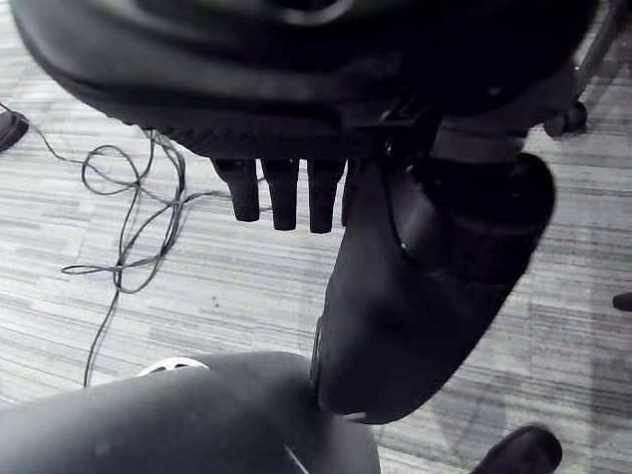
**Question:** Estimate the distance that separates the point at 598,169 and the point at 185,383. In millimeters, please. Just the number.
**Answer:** 788

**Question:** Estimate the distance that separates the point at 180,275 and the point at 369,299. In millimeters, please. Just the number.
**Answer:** 705

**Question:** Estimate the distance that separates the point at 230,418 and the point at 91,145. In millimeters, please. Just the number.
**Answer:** 1033

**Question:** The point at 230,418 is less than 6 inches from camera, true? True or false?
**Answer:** true

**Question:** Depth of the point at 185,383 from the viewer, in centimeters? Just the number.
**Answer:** 12.0

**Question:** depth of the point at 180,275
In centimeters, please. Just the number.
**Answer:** 69.9

